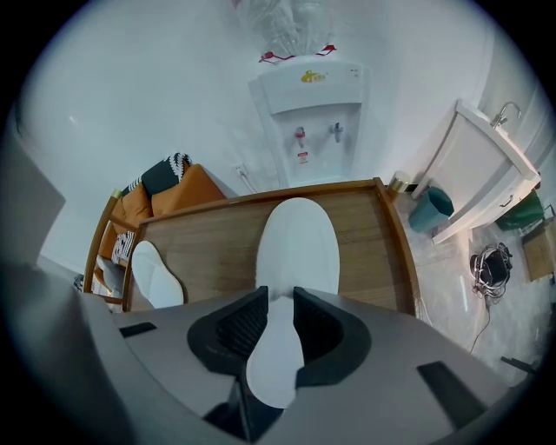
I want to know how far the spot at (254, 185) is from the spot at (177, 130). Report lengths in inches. approximately 22.9in
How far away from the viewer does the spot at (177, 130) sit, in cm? approximately 50.9cm
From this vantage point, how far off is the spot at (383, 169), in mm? approximately 591mm
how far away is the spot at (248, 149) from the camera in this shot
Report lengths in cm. approximately 64.7cm
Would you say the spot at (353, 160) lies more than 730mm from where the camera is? no
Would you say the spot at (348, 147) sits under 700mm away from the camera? yes
